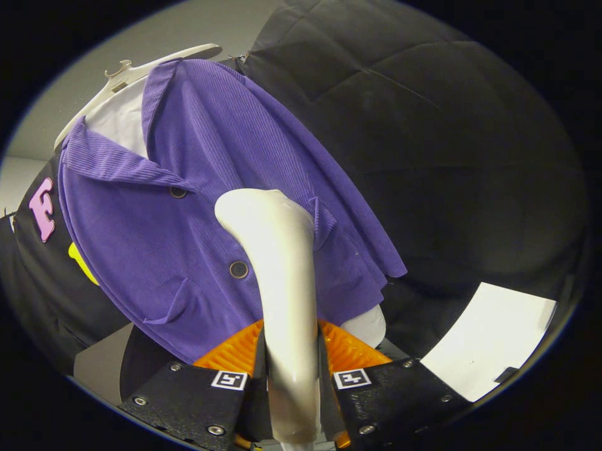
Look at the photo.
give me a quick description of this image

A gripper holds a glossy white handheld tool, possibly a steamer, in front of a purple corduroy jacket on a hanger, with black cloth behind it.

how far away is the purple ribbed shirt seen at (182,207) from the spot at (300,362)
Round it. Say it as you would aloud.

Twenty centimetres

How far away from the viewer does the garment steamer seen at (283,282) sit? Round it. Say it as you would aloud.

Eleven centimetres

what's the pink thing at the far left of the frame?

It's a pink letter F on the black cloth.

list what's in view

purple jacket, hanger, white handheld tool, orange gripper fingers, black cloth, pink letter, yellow piece, white sheet

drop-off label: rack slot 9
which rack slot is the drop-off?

The drop-off is rack slot 9.

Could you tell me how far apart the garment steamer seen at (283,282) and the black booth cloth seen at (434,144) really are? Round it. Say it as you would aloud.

Fifty-seven centimetres

